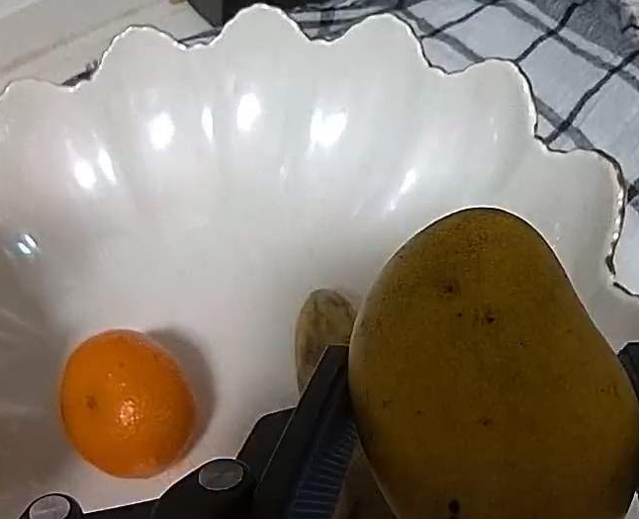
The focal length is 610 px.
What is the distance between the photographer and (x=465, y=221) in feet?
0.39

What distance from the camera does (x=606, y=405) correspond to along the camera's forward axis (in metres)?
0.09

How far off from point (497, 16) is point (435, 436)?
0.34m

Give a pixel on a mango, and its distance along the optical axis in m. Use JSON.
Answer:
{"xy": [495, 397], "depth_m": 0.088}

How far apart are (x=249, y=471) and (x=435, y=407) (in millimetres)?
30

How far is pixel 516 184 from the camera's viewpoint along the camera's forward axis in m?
0.21

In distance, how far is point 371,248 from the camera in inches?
9.80

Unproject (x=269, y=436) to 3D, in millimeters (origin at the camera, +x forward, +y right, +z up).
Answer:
(92, -9, -27)

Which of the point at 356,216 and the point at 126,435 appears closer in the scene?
the point at 126,435

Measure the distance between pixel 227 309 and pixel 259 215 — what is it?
4.7 cm

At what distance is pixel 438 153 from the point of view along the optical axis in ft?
0.78

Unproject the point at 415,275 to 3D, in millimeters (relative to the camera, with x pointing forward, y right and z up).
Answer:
(110, 17, -3)

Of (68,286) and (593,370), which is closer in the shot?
(593,370)

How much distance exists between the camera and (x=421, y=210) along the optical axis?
243 mm

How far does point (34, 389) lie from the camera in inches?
8.92

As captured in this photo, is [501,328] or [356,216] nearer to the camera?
[501,328]

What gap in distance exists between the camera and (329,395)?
0.10m
